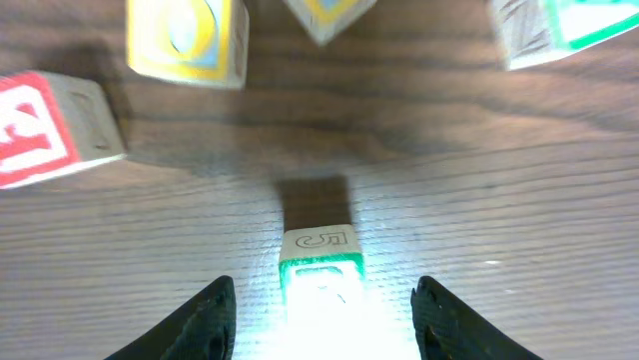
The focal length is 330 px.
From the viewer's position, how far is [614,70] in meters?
0.134

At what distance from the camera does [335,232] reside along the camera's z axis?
0.130 m

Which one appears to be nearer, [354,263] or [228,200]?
[354,263]

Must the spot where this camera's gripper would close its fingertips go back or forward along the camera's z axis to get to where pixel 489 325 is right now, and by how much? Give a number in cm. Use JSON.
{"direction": "back", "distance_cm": 3.0}

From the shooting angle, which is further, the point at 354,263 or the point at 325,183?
the point at 325,183

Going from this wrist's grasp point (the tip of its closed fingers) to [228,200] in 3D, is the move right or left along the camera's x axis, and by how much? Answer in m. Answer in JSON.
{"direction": "left", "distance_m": 0.039}

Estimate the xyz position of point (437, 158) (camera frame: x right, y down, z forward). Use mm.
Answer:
(49, -9, 138)

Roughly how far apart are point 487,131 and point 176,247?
0.469 feet

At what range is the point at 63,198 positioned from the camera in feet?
0.443

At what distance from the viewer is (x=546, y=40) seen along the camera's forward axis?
0.106m

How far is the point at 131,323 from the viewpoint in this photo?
147 millimetres

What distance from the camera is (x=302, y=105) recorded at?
13.2cm

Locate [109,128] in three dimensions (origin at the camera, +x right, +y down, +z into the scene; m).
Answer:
(-0.082, -0.020, 0.124)

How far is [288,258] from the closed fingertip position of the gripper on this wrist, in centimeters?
2.2

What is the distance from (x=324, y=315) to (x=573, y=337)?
132 millimetres

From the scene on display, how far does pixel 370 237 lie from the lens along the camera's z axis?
0.471 feet

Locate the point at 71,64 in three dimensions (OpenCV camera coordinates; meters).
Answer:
(-0.098, -0.045, 0.125)

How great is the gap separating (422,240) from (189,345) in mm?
108

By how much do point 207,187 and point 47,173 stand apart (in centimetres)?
5.2

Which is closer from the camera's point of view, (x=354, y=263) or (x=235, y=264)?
(x=354, y=263)

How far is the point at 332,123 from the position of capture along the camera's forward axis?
13.4 centimetres

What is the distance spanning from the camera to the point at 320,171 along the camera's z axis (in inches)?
5.40

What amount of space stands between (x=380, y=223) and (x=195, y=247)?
82 mm

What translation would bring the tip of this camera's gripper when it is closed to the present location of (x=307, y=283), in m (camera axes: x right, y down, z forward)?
(-0.004, 0.002, 0.018)

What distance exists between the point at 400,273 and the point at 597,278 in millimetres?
95
